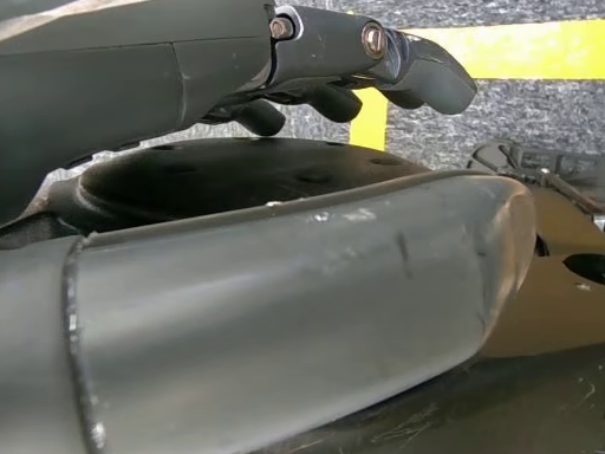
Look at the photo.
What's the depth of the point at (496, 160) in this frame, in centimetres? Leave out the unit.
44.0

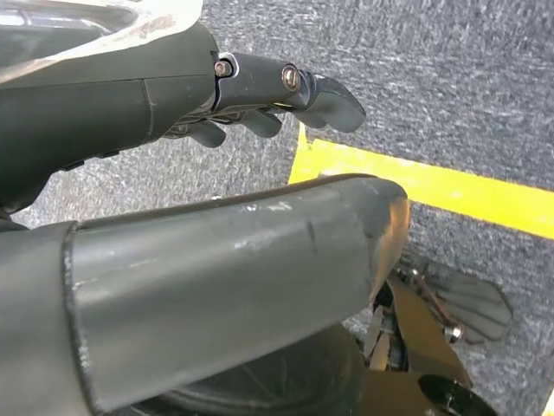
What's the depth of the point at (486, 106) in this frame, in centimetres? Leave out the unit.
40.3

